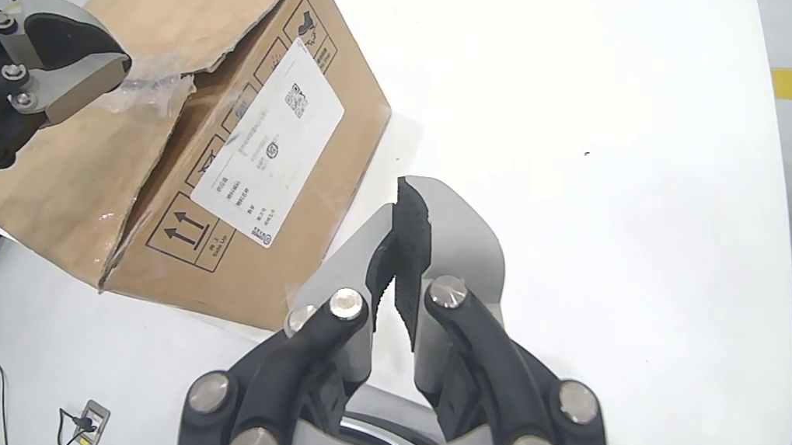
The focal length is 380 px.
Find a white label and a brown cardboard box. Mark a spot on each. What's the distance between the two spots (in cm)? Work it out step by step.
White label: pixel (268, 138), depth ~ 24.7 cm
Brown cardboard box: pixel (175, 19), depth ~ 27.1 cm
Gap in the image plane ~ 12.3 cm
Depth gap = 27.1 - 24.7 = 2.4 cm
Straight-line distance = sqrt(gap in the image plane**2 + depth gap**2) = sqrt(12.3**2 + 2.4**2) = 12.5 cm
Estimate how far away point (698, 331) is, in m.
0.215
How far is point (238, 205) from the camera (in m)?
0.239
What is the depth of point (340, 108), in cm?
30.2
